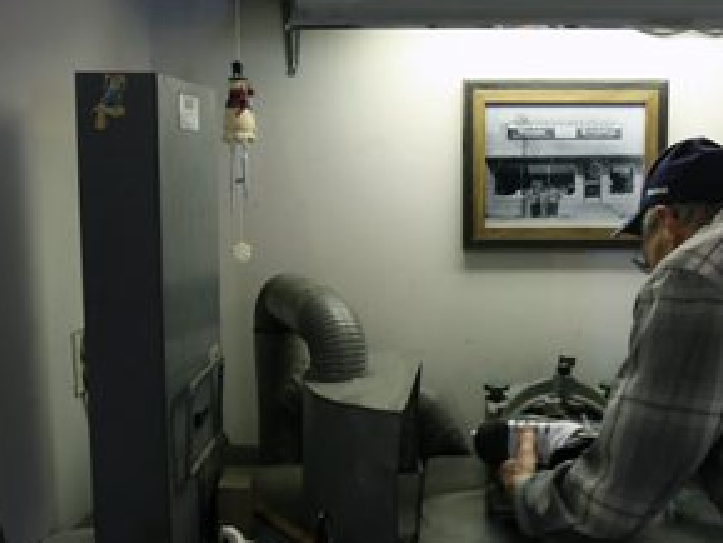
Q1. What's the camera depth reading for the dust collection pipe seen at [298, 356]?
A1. 2.52 metres

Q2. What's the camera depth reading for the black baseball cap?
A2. 2.03 metres

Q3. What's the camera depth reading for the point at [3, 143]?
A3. 1.98 metres

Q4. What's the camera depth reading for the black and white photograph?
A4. 2.63 metres

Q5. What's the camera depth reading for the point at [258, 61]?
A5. 2.63 metres

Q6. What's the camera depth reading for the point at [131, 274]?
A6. 1.83 metres

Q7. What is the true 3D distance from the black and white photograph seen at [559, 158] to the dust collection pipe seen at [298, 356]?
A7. 0.78 metres

